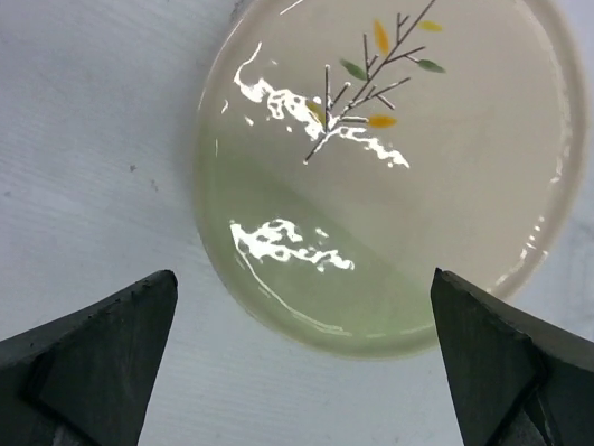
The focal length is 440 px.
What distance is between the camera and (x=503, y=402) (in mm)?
88

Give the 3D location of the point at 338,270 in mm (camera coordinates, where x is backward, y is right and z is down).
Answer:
(-221, 21, 24)

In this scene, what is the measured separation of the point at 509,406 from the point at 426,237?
15.0cm

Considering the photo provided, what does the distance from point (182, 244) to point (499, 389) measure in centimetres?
17.1

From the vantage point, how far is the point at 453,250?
0.242 metres

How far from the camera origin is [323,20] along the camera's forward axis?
0.192 m

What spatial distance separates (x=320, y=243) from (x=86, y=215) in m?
0.113

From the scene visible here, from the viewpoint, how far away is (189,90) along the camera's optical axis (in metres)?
0.204

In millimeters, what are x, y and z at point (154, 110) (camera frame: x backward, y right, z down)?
(-204, -65, -52)

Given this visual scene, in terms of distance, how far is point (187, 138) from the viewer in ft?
0.690

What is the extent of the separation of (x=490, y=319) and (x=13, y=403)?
94 mm

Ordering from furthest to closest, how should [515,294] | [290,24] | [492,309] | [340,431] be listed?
[340,431], [515,294], [290,24], [492,309]

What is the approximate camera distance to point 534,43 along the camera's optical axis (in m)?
0.216

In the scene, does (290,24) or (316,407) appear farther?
(316,407)

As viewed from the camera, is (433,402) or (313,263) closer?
(313,263)

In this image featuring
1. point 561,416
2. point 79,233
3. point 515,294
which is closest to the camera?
point 561,416

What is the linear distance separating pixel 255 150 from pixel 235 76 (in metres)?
0.032

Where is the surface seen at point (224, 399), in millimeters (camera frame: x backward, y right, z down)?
(-258, -43, 104)

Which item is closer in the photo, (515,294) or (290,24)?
(290,24)

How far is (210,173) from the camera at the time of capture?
19.9cm

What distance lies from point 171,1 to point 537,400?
19.9 centimetres

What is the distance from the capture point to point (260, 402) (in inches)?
10.39

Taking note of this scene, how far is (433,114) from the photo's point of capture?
0.215 m
